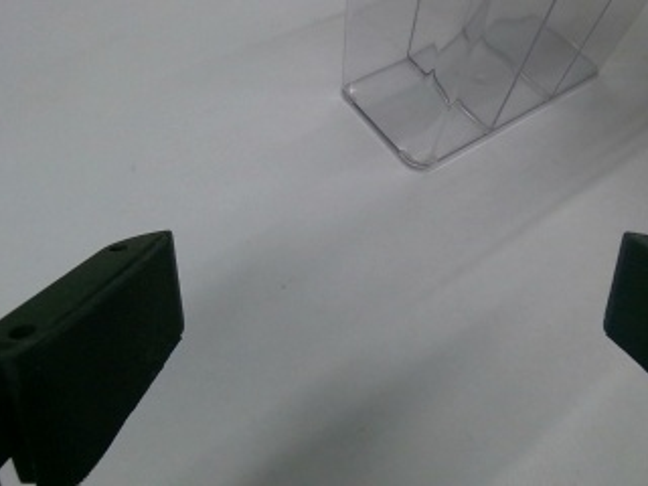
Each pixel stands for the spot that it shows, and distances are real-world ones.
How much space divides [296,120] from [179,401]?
0.12 meters

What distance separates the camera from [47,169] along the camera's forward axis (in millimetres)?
179

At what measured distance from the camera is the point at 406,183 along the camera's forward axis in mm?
179

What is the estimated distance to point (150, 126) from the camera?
0.624 feet

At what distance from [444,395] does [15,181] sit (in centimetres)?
17.6

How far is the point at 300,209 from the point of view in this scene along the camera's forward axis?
0.17m

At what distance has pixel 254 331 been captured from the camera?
0.15 metres

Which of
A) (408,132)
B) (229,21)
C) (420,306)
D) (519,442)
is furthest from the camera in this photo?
(229,21)

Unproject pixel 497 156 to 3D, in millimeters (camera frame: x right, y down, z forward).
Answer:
(76, -38, 186)

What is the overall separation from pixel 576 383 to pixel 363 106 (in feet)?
0.46

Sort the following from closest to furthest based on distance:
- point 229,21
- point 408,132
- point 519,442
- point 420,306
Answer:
point 519,442, point 420,306, point 408,132, point 229,21

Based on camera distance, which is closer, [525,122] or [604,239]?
[604,239]

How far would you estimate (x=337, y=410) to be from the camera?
0.14 meters

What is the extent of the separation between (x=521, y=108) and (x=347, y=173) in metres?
0.09

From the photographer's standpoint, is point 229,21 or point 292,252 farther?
point 229,21

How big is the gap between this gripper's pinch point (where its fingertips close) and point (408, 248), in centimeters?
5.5

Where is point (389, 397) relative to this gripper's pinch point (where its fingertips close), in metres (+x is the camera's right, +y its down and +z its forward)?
(0.000, 0.043, 0.027)

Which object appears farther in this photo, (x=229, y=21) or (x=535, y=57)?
(x=229, y=21)

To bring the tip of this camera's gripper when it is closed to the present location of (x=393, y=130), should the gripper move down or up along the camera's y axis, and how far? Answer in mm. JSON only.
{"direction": "up", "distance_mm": 55}

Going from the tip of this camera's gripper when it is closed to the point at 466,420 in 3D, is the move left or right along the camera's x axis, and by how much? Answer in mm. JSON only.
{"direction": "right", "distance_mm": 25}

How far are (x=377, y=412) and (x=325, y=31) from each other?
18.3 cm

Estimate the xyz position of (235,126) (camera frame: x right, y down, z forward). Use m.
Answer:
(-0.037, -0.050, 0.191)

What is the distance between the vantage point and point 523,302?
6.07 inches

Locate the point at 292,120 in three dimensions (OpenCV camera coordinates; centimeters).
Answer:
(-1.3, -5.4, 19.3)

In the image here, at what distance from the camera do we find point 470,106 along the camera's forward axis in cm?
17.1

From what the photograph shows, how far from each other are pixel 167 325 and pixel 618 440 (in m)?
0.14

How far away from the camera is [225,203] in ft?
0.57
